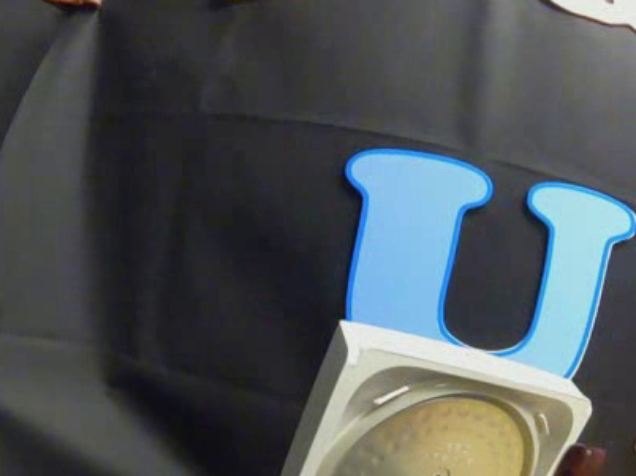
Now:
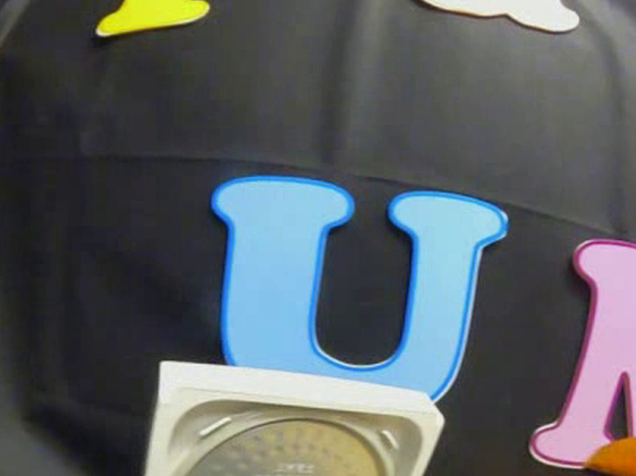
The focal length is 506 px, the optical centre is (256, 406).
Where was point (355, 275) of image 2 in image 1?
[488, 259]
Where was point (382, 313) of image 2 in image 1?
[512, 300]
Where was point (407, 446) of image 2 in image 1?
[555, 433]
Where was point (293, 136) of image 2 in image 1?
[430, 114]
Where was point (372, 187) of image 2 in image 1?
[509, 173]
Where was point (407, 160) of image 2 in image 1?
[543, 150]
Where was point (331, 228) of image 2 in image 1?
[469, 209]
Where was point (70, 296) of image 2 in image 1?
[177, 257]
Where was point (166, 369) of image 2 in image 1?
[349, 328]
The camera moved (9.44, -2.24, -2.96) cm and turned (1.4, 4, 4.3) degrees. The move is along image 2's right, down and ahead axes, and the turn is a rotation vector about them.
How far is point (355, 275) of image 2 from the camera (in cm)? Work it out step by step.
In image 1: (488, 259)
Lens distortion: too large to triangulate
Depth by eye ≈ 53.9 cm
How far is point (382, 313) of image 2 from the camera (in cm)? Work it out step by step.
In image 1: (512, 300)
Lens distortion: too large to triangulate
Depth by eye ≈ 54.3 cm
